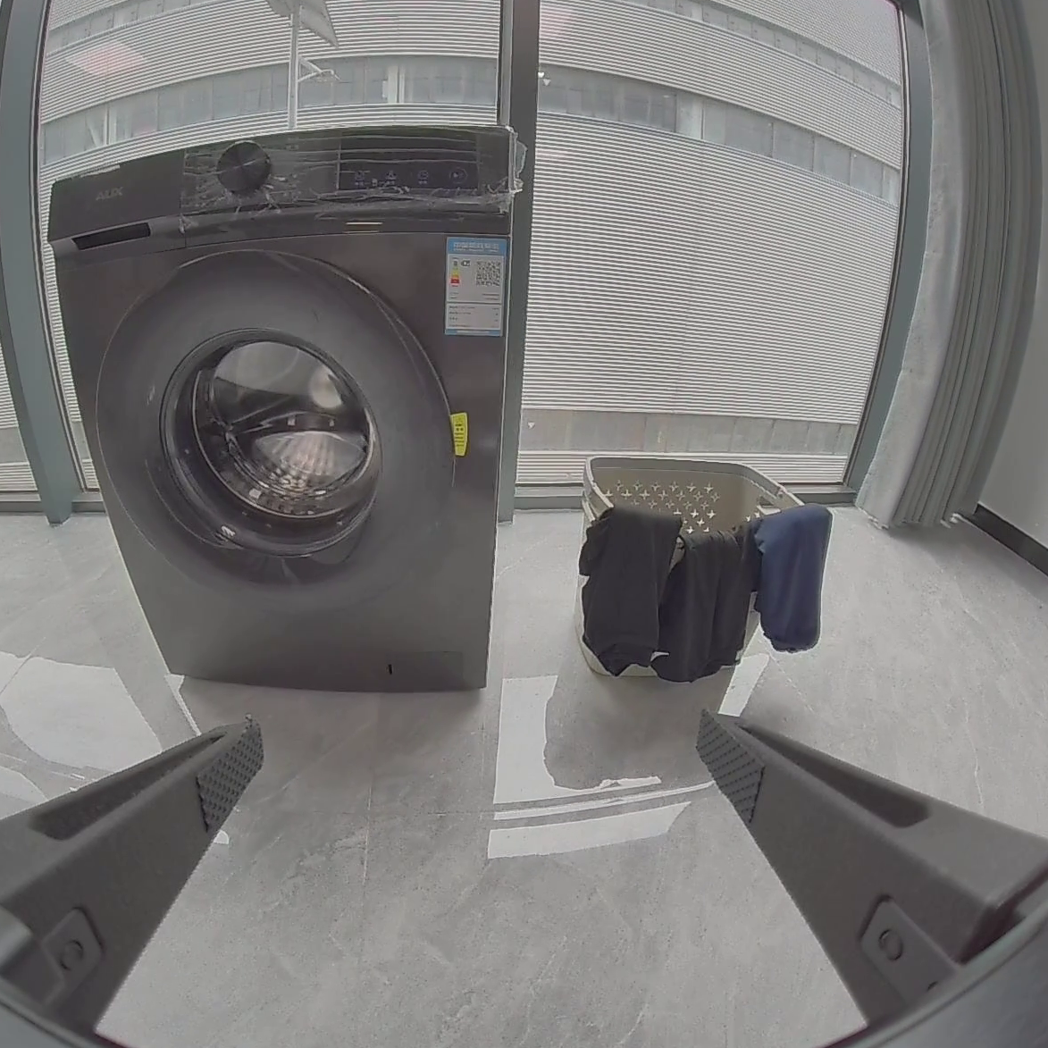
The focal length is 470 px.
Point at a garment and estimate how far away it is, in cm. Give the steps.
Pixel: (628, 544)
Edge pixels: (585, 584), (660, 597)
Span in the image = √((660 − 585)² + (597 − 584)²) = 76 px
Actual span ≈ 11.3 cm
Depth = focal length × actual span ÷ span in the image = 470 × 11.3 ÷ 76 = 69.9 cm
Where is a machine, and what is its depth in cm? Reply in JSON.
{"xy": [283, 315], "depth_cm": 46.3}
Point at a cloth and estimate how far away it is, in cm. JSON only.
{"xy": [706, 601], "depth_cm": 66.1}
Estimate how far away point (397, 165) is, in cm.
42.3
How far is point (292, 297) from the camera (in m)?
0.450
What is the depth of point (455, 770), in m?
0.642
